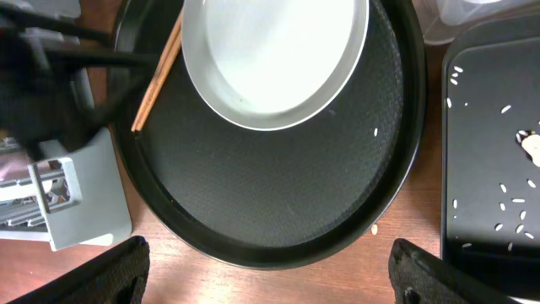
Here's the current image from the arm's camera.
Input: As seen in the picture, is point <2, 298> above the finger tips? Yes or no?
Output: no
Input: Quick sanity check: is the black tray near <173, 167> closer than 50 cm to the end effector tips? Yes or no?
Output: yes
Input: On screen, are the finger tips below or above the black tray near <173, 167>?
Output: below
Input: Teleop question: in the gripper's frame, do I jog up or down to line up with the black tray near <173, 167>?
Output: down
